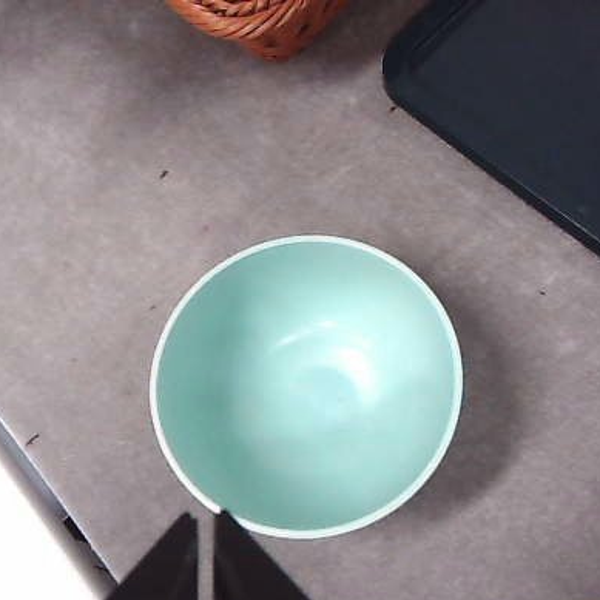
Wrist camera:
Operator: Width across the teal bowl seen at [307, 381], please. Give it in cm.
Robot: approx. 12.4 cm
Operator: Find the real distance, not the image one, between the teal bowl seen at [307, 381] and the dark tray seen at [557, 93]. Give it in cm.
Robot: approx. 17.6 cm
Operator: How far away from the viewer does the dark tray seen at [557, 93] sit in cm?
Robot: approx. 32.3 cm
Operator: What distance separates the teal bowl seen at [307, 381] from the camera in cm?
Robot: approx. 32.3 cm
